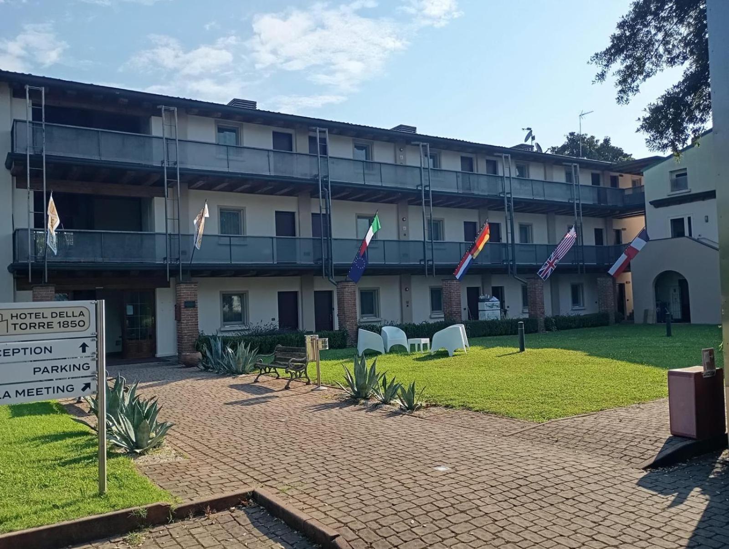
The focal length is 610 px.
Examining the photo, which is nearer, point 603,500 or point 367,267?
point 603,500

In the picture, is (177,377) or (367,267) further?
(367,267)

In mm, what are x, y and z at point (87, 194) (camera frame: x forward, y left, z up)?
(22000, 10002, 2868)

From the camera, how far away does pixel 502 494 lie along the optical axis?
575 cm

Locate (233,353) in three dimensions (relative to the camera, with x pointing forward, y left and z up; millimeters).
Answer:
(17172, 3676, -2213)

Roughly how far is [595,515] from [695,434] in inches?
109

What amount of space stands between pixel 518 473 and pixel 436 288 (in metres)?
24.3

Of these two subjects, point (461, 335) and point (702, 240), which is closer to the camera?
point (461, 335)

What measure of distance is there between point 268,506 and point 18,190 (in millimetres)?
18452

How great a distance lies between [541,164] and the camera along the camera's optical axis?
116 feet

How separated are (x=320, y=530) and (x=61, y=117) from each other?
2060 cm

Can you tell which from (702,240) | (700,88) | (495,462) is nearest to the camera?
(495,462)

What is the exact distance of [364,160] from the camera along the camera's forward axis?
2647 centimetres

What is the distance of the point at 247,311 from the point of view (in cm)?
2477

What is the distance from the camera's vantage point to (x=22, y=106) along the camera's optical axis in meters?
20.1

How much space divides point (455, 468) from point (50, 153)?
17.6 meters

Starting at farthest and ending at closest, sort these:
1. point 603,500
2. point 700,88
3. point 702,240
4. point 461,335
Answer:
point 702,240
point 461,335
point 700,88
point 603,500

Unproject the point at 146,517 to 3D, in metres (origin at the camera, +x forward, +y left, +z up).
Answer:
(5.34, 1.91, -2.12)

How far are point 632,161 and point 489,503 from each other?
1440 inches

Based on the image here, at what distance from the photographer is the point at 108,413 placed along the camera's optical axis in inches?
336

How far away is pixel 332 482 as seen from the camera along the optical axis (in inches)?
248

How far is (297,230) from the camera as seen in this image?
2598cm

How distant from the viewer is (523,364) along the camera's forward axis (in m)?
15.6
